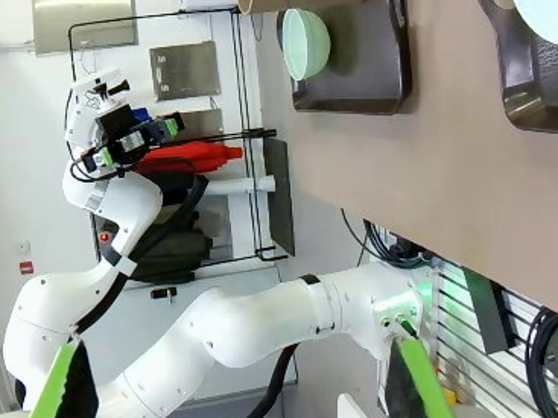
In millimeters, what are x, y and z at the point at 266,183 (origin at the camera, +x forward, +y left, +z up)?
(4409, 96, 206)

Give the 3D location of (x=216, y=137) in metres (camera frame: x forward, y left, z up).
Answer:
(4.399, 0.499, 0.576)

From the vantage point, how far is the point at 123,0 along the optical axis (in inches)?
156.20

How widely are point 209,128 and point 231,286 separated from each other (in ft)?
4.344

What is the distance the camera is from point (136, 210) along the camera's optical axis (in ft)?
3.100

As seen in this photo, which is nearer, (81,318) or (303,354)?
(81,318)

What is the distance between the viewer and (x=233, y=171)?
173.98 inches

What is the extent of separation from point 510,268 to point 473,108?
0.525 ft

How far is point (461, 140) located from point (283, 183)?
3.674 m

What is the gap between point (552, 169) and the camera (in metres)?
0.426

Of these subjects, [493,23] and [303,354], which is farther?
[303,354]

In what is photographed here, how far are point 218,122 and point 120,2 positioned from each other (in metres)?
1.242

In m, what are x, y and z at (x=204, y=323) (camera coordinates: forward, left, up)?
(0.869, 0.118, -0.184)

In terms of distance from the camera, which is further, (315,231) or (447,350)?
(315,231)

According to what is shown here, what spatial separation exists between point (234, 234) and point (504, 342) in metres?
3.858

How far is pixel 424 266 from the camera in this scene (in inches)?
36.38

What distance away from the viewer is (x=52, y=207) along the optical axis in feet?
13.527

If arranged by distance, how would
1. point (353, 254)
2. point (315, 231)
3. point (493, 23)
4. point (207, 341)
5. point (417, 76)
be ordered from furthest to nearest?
point (315, 231), point (353, 254), point (207, 341), point (417, 76), point (493, 23)

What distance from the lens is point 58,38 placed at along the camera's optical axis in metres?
3.878

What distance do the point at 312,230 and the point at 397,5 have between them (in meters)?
3.156

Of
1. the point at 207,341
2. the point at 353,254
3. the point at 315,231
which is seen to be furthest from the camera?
the point at 315,231

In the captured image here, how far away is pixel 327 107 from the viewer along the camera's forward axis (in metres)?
0.845

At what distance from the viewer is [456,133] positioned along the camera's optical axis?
0.557m
